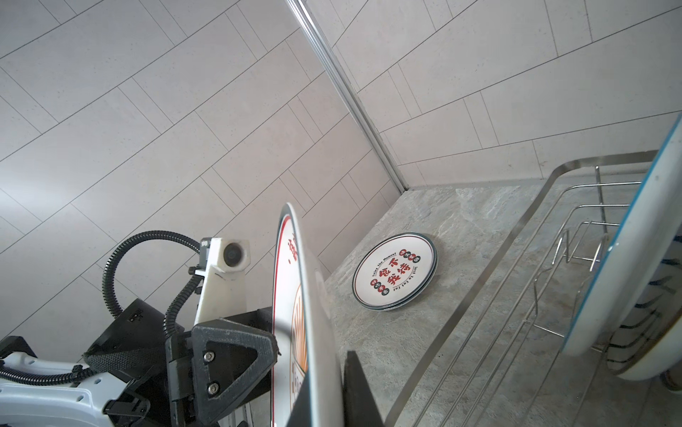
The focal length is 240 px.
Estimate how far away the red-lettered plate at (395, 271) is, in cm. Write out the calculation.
Physical span ≈ 19.5 cm
Opposite edges: (361, 303), (428, 239)
Apparent span = sqrt((428 - 361)^2 + (303 - 239)^2) = 93 px
Depth = focal length * physical span / apparent span = 240 * 19.5 / 93 = 50.3 cm
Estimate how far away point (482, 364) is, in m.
0.318
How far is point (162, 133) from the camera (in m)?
0.587
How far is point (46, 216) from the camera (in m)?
0.524
